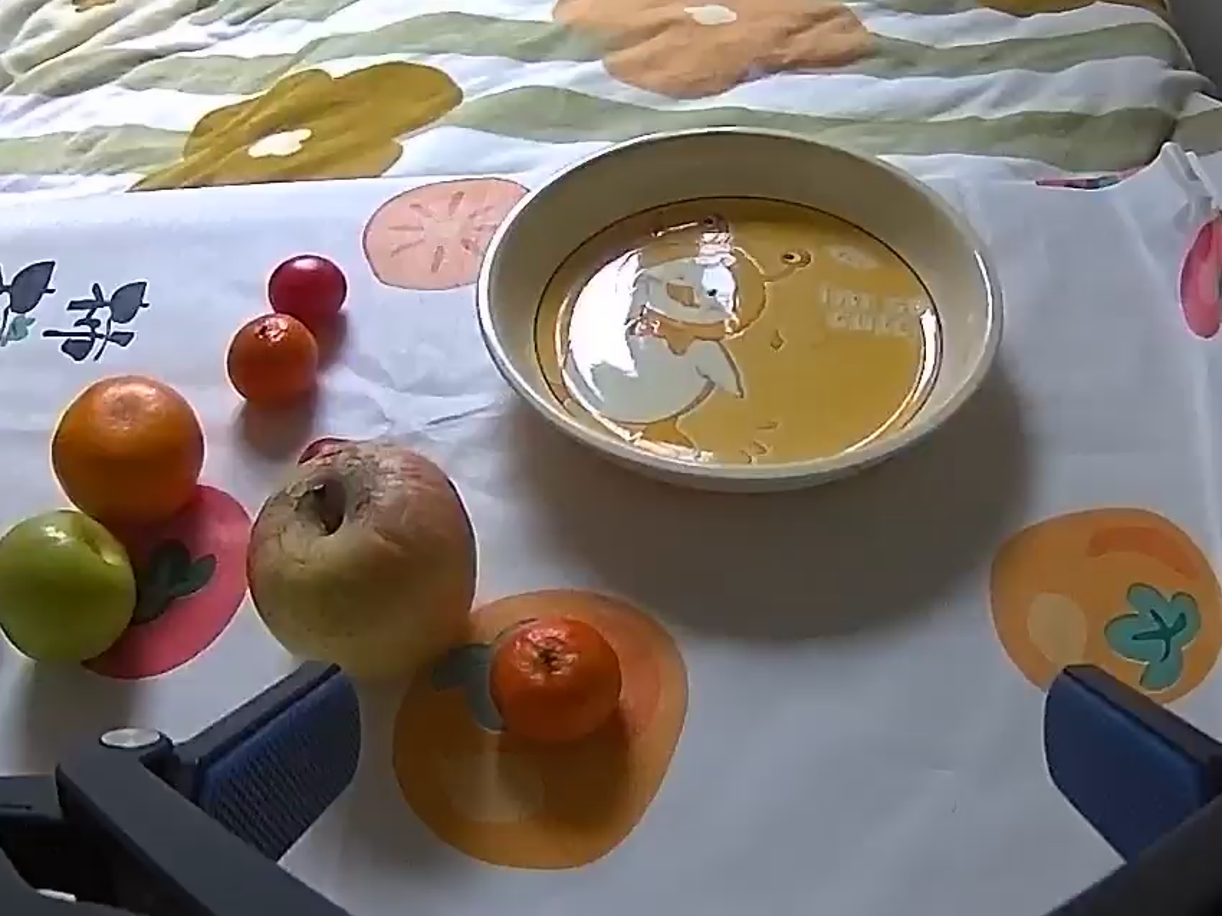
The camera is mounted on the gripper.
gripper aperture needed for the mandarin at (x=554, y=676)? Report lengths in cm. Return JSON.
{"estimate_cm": 4.0}
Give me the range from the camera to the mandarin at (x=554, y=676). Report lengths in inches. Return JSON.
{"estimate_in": 11.9}
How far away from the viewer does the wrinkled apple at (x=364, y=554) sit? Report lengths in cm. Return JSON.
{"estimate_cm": 29.0}
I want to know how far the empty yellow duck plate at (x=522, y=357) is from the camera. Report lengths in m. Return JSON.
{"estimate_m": 0.392}
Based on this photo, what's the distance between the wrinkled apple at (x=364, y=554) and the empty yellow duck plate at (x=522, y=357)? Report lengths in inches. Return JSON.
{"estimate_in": 4.8}
